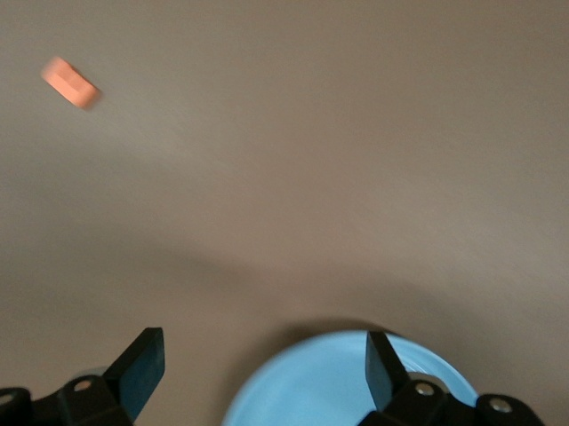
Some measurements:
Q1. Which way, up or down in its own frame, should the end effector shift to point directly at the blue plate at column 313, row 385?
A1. Shift down.

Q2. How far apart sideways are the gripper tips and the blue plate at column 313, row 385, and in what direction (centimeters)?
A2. It comes to 3.0 centimeters to the right.

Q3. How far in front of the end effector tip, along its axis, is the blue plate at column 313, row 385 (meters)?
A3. 0.086 meters from the fingertips.

